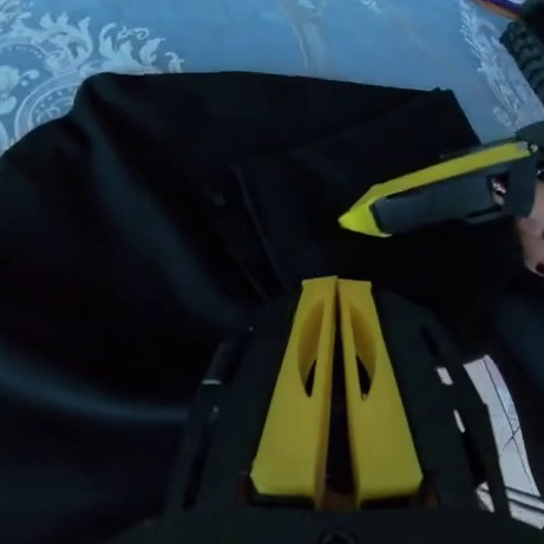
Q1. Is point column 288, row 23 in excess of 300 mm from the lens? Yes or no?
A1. yes

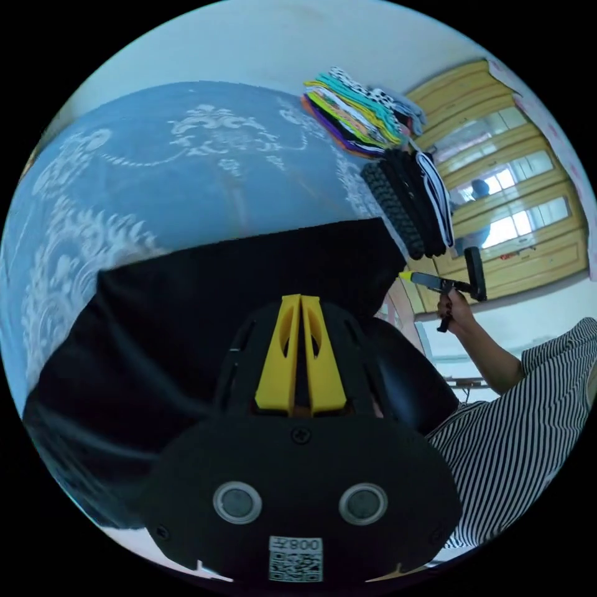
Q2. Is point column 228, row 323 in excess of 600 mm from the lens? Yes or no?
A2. no

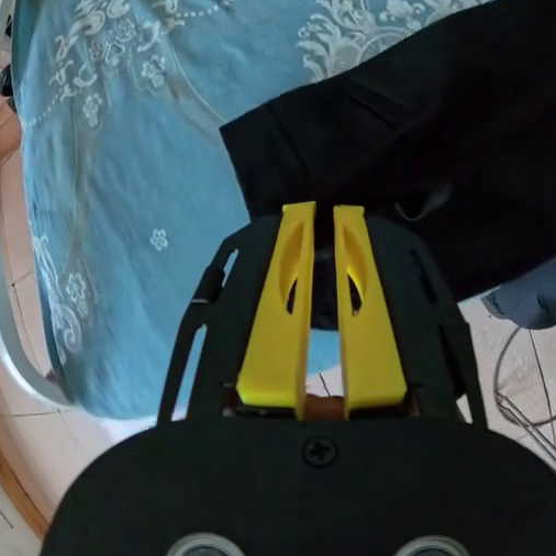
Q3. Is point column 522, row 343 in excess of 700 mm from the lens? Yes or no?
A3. yes

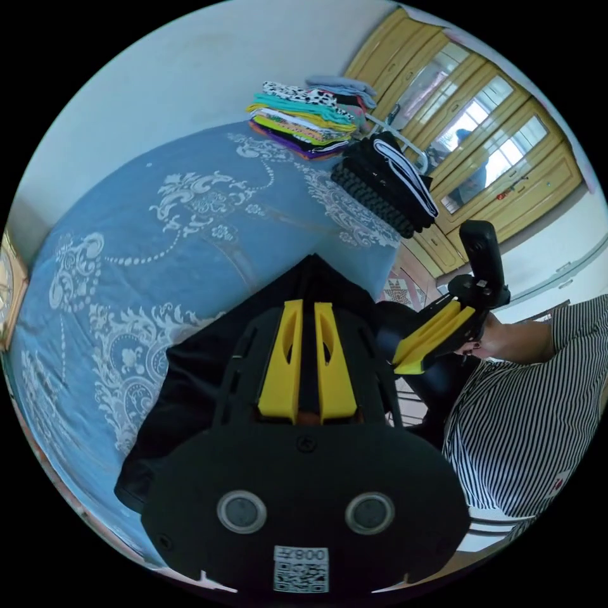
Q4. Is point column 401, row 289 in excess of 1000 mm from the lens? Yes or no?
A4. yes

